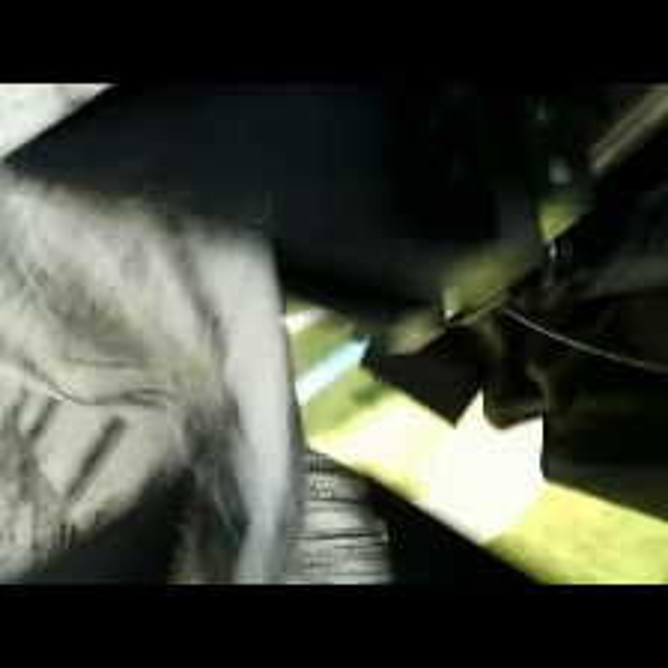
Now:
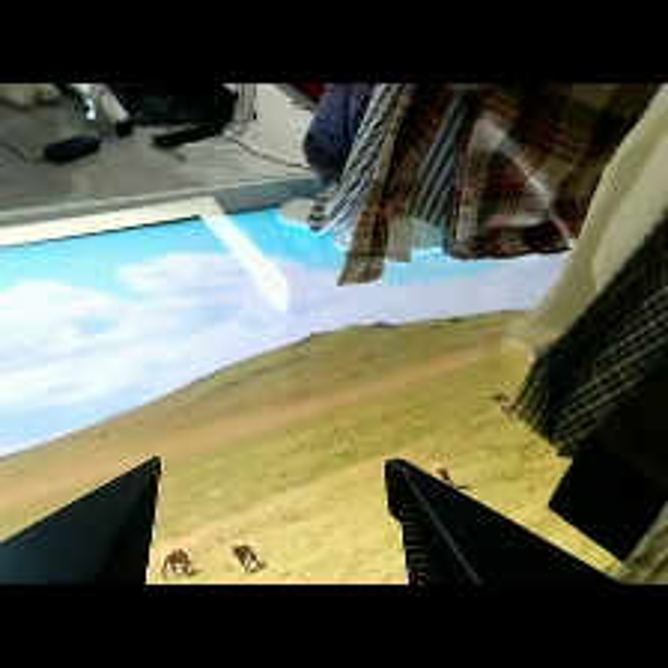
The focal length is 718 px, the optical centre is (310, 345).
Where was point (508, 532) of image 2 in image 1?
on the gripper
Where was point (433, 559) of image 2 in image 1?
on the gripper
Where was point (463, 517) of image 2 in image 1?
on the gripper
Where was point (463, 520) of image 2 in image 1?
on the gripper
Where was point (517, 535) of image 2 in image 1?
on the gripper
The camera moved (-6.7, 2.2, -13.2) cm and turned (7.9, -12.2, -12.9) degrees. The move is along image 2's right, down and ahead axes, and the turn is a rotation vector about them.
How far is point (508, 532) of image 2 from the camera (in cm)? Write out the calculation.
In image 1: it moves with the camera, so can't triangulate
Depth ≈ 12.6 cm
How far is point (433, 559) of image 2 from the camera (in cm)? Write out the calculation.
In image 1: it moves with the camera, so can't triangulate
Depth ≈ 14.0 cm
